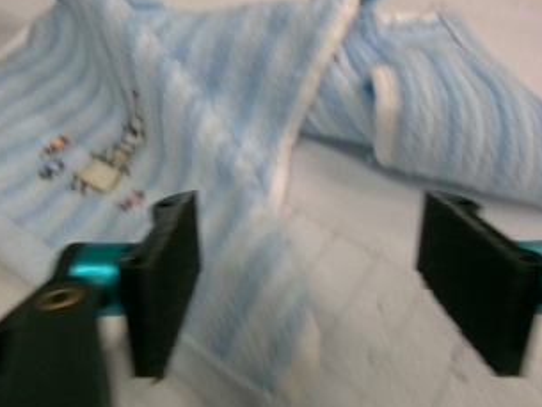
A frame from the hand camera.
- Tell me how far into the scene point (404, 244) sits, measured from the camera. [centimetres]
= 15.5
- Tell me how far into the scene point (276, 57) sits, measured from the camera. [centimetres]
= 17.8
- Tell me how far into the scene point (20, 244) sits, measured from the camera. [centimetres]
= 15.8
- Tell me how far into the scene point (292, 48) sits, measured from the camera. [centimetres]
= 17.5
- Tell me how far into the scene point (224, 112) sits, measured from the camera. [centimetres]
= 18.6
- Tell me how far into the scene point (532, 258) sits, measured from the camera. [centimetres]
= 6.6
